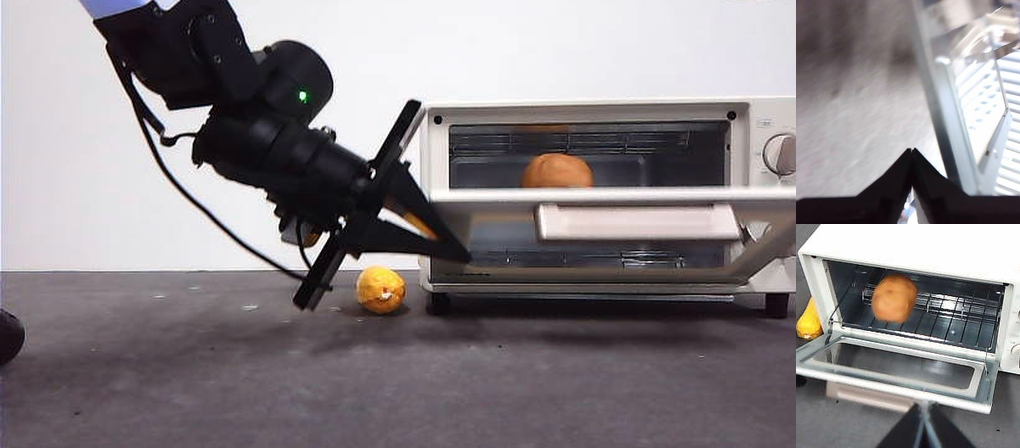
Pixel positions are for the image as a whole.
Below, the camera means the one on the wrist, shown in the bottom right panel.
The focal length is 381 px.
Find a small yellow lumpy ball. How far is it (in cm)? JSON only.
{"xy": [810, 319], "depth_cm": 65.9}
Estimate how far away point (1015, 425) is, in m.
0.56
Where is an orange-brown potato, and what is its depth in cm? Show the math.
Pixel: (895, 298)
Endpoints: (872, 293), (915, 303)
Apparent span = √((915 − 872)² + (303 − 293)²) = 44 px
Actual span ≈ 6.4 cm
Depth = focal length × actual span ÷ apparent span = 381 × 6.4 ÷ 44 = 55.4 cm
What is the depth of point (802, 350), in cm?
58.8
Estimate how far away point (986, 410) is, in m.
0.49
